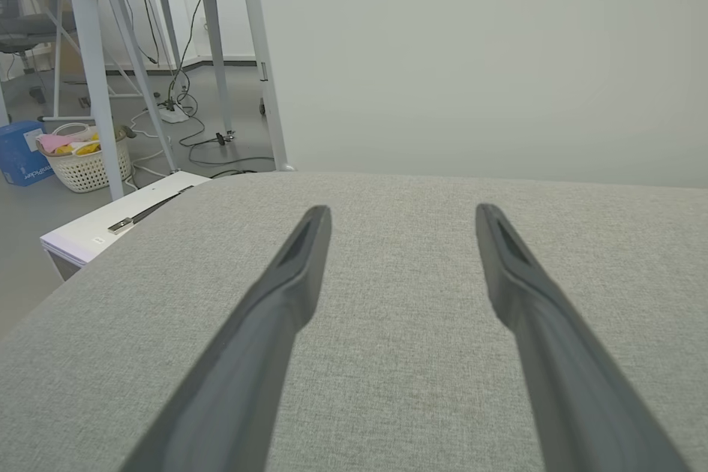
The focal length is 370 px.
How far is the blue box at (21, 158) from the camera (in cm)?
131.0
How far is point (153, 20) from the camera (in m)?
2.279
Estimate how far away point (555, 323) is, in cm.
6.8
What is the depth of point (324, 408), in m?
0.217
